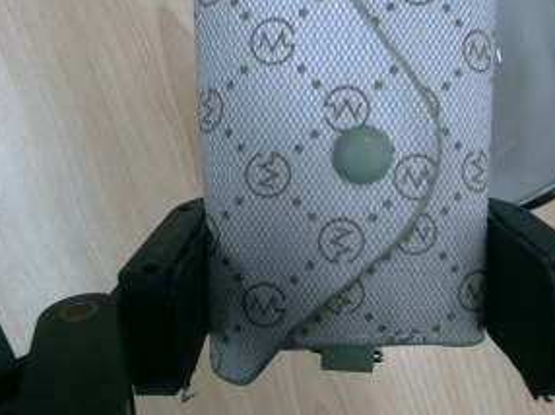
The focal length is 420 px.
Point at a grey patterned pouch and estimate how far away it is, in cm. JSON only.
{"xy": [340, 148], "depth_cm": 7.8}
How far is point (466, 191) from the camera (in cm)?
8.3
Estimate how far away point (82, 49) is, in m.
0.197
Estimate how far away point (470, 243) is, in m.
0.084
